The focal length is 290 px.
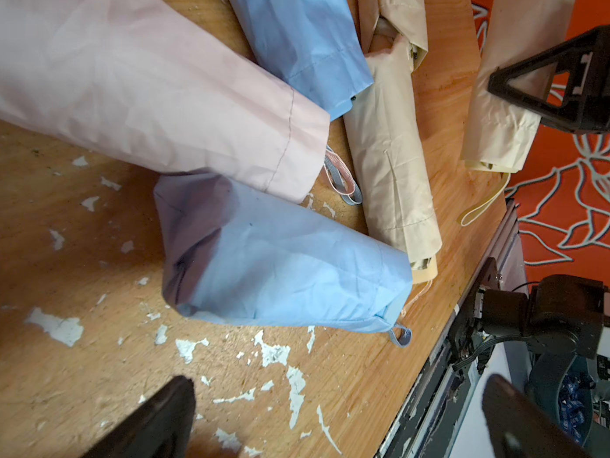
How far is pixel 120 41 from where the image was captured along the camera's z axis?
0.352ft

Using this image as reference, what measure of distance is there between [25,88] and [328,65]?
13.2 cm

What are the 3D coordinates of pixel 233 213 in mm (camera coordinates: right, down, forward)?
(-28, -6, 126)

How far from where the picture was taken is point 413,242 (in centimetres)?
23.3

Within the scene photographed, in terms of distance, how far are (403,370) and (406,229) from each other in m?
0.153

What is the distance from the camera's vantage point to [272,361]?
199mm

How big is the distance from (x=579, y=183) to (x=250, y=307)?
68.9cm

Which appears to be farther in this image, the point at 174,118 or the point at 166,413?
the point at 174,118

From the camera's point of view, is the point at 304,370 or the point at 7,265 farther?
the point at 304,370

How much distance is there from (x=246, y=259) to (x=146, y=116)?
6.2 centimetres

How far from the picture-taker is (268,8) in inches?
6.33

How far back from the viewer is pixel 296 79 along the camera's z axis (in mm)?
174

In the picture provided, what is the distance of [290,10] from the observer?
159mm

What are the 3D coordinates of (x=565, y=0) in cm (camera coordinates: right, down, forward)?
(23.1, -18.9, 23.1)

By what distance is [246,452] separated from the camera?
0.609ft

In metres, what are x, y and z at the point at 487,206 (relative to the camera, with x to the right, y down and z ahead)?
(0.317, -0.036, 0.477)

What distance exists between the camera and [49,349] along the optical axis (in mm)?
132

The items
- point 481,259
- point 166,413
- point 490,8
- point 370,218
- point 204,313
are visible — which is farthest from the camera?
point 490,8

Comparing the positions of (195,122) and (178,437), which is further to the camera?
(195,122)

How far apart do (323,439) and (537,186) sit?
0.633 meters

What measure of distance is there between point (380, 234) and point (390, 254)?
37 millimetres

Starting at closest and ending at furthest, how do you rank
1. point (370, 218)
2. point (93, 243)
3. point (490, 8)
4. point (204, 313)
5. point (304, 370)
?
point (204, 313), point (93, 243), point (304, 370), point (370, 218), point (490, 8)

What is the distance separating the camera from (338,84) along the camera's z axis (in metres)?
0.175
